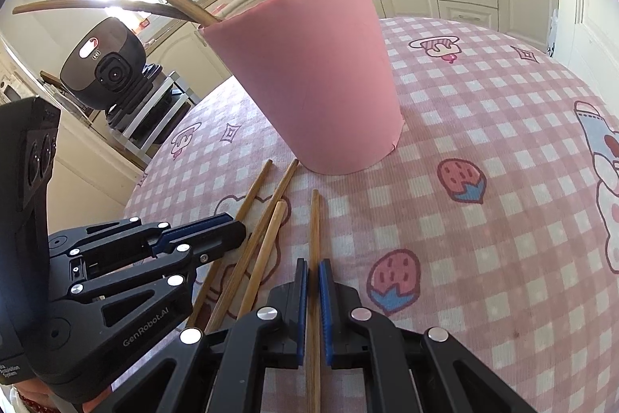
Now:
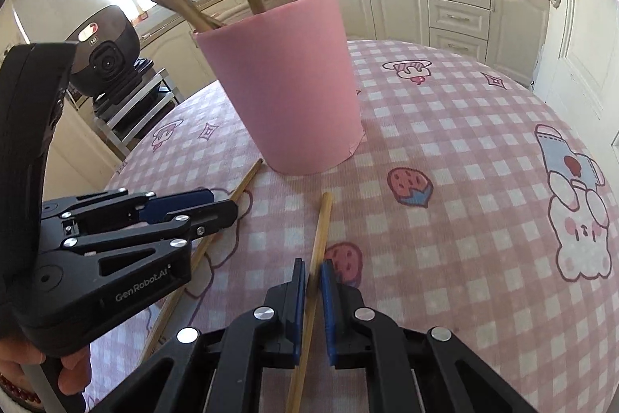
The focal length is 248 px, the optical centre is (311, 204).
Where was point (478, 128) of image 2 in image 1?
[521, 108]
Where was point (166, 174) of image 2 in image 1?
[191, 183]
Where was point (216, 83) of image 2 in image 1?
[232, 79]
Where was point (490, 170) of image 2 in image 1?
[540, 156]
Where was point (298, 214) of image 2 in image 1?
[344, 220]
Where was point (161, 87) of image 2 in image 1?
[174, 90]
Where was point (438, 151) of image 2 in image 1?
[486, 137]
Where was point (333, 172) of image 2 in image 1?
[377, 169]
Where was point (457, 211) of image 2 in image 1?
[513, 205]
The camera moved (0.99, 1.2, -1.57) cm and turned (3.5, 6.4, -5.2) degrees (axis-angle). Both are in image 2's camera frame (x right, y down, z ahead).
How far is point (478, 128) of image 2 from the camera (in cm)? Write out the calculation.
Same point in image 1: (521, 108)
Lens distortion: too large to triangulate
Depth by eye ≈ 15.3 cm
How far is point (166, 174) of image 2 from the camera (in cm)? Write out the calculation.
Same point in image 1: (191, 183)
Lens distortion: too large to triangulate
Depth by eye ≈ 21.5 cm
